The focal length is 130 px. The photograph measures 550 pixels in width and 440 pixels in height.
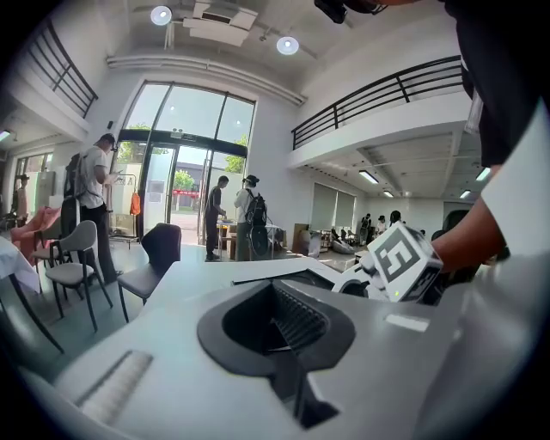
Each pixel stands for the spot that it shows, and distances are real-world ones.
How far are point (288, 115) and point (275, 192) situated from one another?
8.707 feet

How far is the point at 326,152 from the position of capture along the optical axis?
7.979ft

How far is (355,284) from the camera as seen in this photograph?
0.19 meters

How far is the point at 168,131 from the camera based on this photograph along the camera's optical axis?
2.33 m

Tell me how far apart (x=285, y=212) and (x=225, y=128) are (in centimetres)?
296.6

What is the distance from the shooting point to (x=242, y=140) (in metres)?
3.30

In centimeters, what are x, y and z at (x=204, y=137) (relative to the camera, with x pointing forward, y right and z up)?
(277.3, -171.9, 201.0)

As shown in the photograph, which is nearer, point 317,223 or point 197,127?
point 197,127

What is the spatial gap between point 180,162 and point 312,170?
3.96 meters

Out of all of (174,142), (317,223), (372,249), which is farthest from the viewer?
(317,223)

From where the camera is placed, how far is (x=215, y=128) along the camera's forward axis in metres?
2.90

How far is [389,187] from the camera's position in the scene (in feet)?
12.86

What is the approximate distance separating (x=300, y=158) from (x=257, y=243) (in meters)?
2.48

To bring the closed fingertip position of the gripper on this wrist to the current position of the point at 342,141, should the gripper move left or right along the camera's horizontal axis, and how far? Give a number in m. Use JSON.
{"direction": "right", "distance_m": 1.320}

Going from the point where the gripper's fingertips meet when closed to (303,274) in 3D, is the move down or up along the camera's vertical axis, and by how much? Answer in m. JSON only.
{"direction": "down", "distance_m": 0.124}

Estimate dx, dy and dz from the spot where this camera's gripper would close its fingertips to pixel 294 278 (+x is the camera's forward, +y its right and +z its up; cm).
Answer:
(25.3, 5.8, -12.7)

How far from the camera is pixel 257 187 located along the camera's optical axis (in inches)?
134.07

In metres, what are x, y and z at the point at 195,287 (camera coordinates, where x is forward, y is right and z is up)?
(0.356, -0.248, -0.228)

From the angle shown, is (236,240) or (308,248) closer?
(236,240)

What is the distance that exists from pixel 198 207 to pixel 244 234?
1.73m

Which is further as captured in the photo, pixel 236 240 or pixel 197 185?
pixel 197 185

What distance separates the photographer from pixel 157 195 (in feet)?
8.05

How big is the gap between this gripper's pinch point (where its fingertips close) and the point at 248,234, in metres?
2.01

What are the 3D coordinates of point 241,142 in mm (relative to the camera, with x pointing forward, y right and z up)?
(3285, -867, 2096)

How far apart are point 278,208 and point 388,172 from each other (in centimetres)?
352.7

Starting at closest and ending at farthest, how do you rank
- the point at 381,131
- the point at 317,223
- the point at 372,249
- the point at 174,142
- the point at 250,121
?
the point at 372,249
the point at 381,131
the point at 174,142
the point at 250,121
the point at 317,223

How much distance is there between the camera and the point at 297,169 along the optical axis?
3.97m
